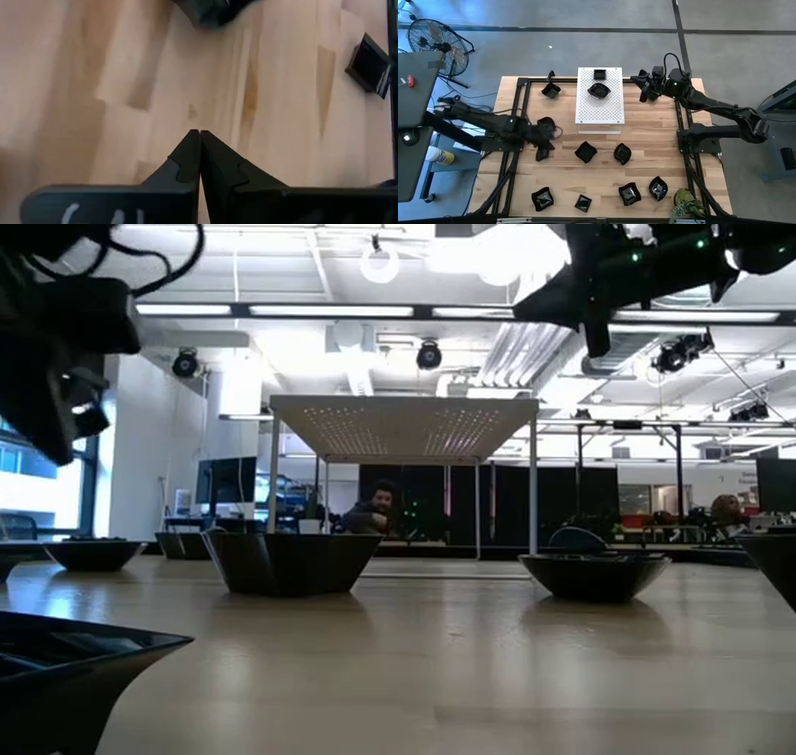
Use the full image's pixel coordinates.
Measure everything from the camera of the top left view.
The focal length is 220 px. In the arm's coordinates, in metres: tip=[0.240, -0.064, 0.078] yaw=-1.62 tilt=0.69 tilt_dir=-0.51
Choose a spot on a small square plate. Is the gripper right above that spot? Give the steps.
Small square plate: pixel (370, 62)
Going straight down, the gripper lands at: (161, 149)
Gap right in the image ≈ 0.266 m
Gap up in the image ≈ 0.111 m
Image right, in the arm's axes = (cos(yaw), sin(yaw)) = (cos(-1.62), sin(-1.62)) = (-0.049, -0.999)
Image up, in the arm's axes = (-sin(yaw), cos(yaw)) = (0.999, -0.049)
Move = gap right × image right + gap up × image up = 0.266 × (-0.049, -0.999) + 0.111 × (0.999, -0.049) = (0.098, -0.271) m
Goal = tip + move = (0.240, -0.064) + (0.098, -0.271) = (0.338, -0.335) m
Length of the move = √(0.098² + (-0.271)²) = 0.288 m
Lined up (within 0.02 m)? 0.288 ≥ 0.02, so no
